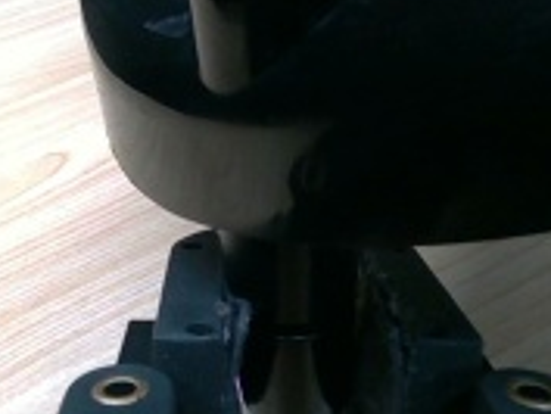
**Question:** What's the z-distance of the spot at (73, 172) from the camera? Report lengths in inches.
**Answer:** 9.1 inches

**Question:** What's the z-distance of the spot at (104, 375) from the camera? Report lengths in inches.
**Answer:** 2.8 inches

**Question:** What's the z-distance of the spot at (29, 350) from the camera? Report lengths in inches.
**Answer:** 6.8 inches

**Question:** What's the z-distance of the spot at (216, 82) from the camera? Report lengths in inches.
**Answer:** 2.5 inches

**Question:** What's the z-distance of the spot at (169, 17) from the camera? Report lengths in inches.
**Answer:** 2.8 inches

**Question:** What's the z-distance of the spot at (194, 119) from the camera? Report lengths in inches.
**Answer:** 2.5 inches

